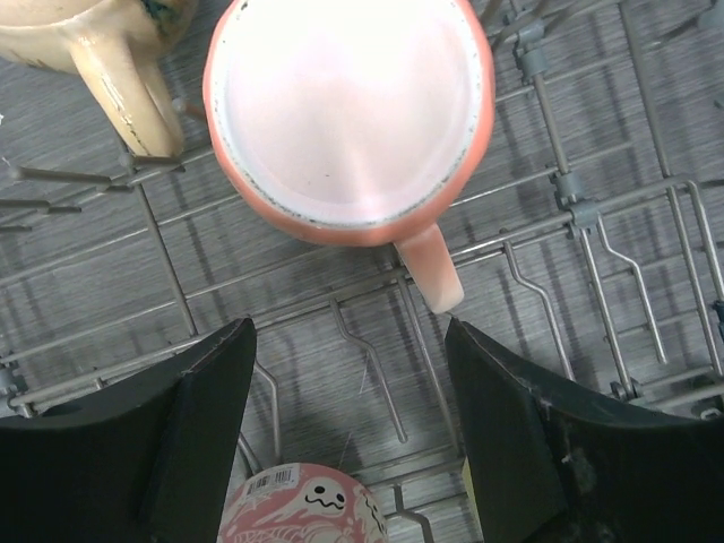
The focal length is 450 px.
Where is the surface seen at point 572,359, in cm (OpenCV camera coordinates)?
(12.3, 4.7, 25.1)

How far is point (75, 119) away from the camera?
0.250 meters

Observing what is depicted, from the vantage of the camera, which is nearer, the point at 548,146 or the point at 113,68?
the point at 113,68

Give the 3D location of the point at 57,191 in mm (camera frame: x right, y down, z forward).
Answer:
(-173, -49, 255)

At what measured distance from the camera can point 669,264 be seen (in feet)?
0.793

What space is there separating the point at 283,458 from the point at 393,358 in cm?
9.1

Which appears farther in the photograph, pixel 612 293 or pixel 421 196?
pixel 612 293

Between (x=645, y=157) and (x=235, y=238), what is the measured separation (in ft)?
0.750

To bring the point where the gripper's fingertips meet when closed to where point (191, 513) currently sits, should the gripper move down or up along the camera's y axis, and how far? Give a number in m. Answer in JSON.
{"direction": "down", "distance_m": 0.034}

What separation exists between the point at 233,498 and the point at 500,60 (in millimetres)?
262

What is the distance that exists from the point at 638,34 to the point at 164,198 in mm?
270

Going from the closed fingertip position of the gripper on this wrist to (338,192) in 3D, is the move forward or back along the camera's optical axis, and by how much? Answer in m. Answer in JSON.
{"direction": "back", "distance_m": 0.029}

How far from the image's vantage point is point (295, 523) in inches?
7.07

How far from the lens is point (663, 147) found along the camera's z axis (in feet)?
0.728

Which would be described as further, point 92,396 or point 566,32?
point 566,32

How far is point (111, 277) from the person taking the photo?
258 mm

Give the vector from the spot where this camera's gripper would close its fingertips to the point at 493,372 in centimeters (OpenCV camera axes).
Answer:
(3.3, 0.4, -4.9)

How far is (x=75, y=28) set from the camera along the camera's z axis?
13.9 cm

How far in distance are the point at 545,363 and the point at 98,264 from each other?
264 mm

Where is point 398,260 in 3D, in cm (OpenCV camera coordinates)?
(2.4, -0.9, 24.9)

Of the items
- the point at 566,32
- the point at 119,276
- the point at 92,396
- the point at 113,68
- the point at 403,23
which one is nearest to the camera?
the point at 92,396

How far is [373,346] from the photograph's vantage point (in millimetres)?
256

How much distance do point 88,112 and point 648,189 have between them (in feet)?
0.957

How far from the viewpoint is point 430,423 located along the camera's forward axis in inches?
10.19

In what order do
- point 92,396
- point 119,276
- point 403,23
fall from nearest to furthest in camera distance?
point 92,396
point 403,23
point 119,276

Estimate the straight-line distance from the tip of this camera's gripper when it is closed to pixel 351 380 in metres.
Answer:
0.117

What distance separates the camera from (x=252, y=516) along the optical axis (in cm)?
18.8
